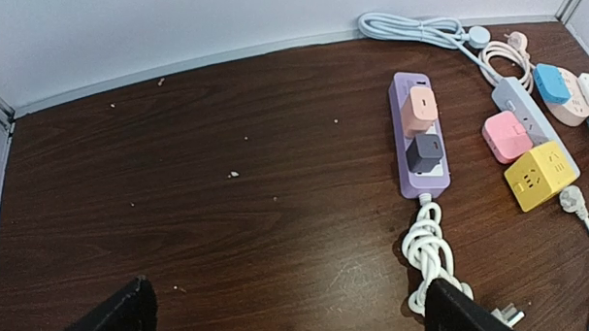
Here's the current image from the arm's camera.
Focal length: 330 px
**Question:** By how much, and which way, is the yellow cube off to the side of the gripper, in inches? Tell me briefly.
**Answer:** I'd say 11.4 inches to the right.

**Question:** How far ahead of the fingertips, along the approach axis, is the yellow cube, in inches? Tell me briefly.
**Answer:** Looks like 7.4 inches.

